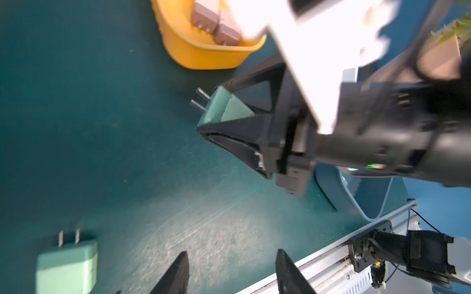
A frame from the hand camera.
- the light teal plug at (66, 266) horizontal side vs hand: Left
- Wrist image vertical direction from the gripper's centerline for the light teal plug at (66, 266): Down
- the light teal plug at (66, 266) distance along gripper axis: 3.4 centimeters
